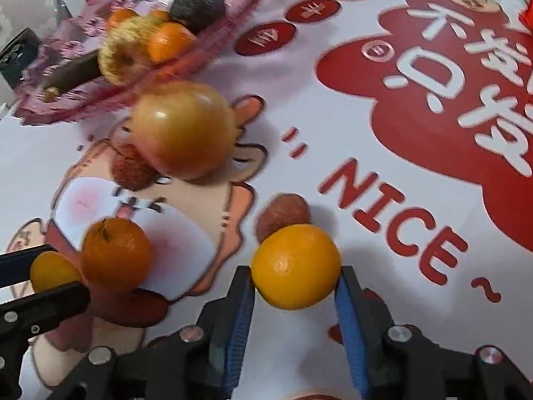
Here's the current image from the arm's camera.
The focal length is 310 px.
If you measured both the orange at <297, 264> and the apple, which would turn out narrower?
orange
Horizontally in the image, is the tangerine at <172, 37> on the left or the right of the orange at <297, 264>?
left
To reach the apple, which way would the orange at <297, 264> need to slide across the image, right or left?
left
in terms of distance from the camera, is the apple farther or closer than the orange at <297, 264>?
farther
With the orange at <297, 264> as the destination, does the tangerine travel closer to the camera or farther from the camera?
closer
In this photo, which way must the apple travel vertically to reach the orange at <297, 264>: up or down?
down
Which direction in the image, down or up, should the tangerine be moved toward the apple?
down
